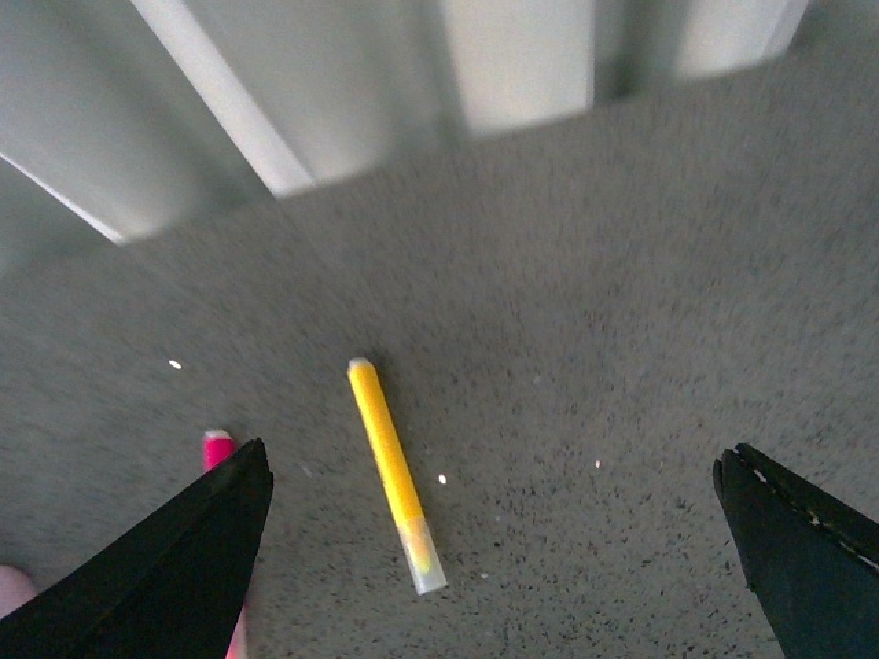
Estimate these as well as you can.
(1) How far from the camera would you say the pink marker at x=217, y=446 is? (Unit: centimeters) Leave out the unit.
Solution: 32.8
